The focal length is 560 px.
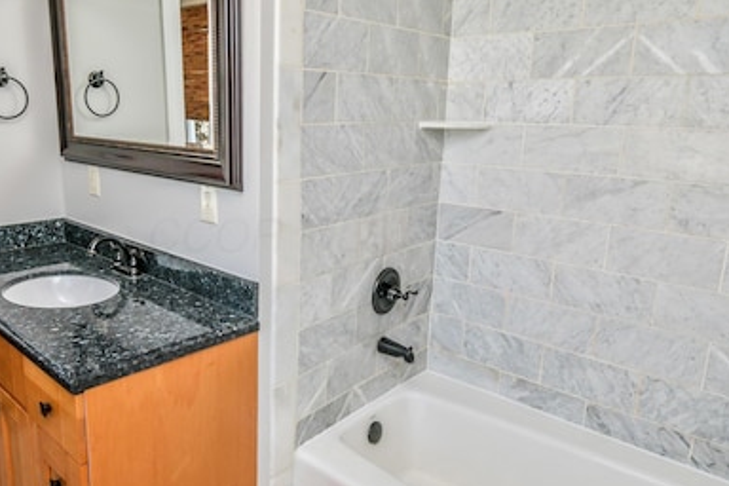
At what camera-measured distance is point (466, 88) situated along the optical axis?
210 cm

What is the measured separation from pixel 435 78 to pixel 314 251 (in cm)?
83

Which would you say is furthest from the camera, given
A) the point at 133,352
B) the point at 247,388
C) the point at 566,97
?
the point at 566,97

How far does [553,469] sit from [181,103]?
5.47 feet

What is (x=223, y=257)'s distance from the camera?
5.32ft

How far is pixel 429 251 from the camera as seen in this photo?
2.23 metres

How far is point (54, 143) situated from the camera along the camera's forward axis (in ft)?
7.02

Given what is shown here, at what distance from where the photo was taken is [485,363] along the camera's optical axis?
222 centimetres

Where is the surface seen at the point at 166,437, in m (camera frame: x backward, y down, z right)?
(-1.37, 0.49, -0.50)

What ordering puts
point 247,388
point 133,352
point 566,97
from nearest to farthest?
point 133,352 < point 247,388 < point 566,97

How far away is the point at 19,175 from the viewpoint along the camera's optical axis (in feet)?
6.76

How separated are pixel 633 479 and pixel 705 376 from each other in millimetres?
366

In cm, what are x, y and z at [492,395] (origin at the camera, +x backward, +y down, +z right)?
(-221, 57, 46)

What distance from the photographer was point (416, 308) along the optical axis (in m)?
2.21

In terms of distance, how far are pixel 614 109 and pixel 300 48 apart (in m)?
0.98

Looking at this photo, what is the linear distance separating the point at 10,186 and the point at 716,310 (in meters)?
2.42

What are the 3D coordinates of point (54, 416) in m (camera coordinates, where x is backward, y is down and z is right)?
(-1.26, 0.42, -0.75)

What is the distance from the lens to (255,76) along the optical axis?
1418mm

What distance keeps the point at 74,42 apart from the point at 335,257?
131 centimetres

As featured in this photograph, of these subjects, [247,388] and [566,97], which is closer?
[247,388]

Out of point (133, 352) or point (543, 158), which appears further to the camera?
point (543, 158)

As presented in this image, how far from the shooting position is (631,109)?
70.8 inches

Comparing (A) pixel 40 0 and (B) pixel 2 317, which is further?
(A) pixel 40 0
